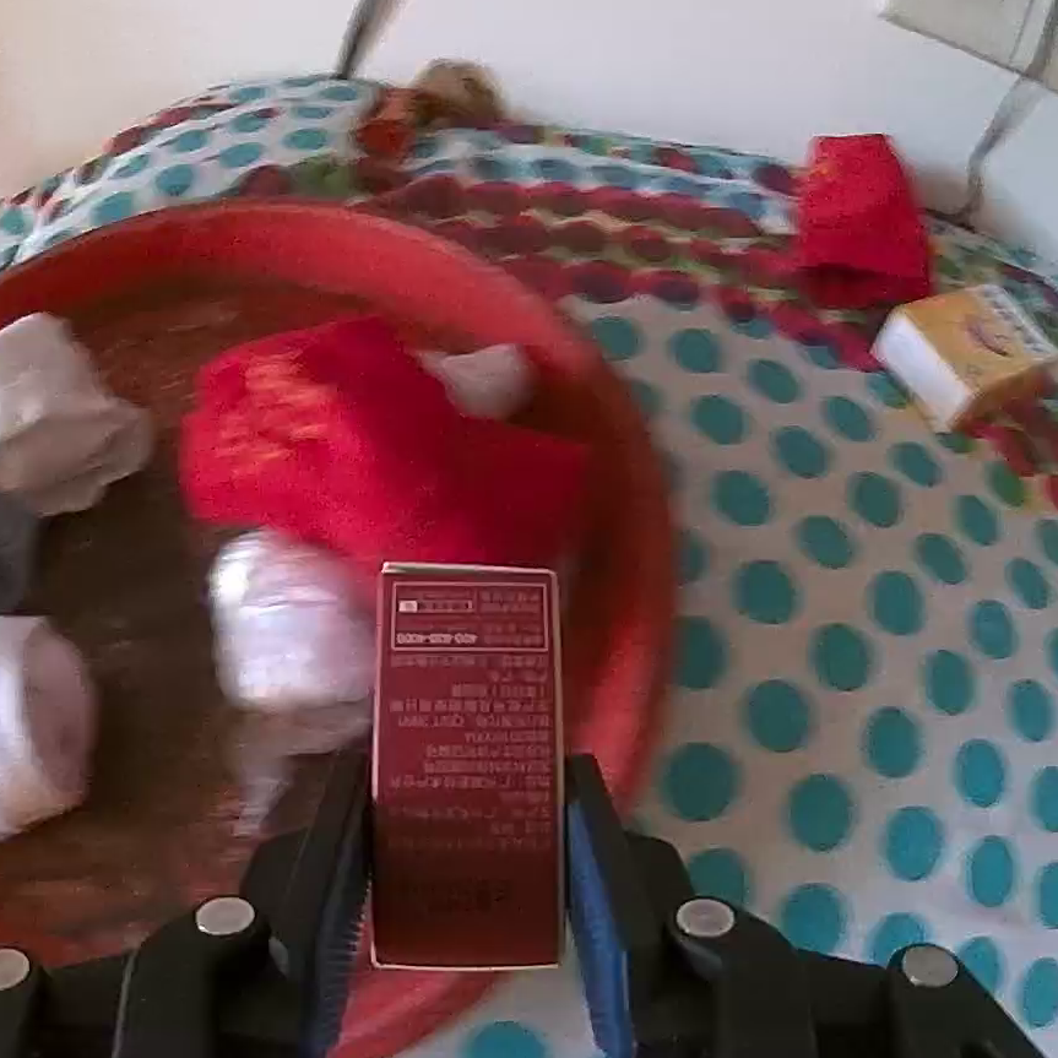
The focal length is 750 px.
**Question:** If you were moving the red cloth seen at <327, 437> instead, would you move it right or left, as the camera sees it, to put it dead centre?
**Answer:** right

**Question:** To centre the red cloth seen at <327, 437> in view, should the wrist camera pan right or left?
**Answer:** left

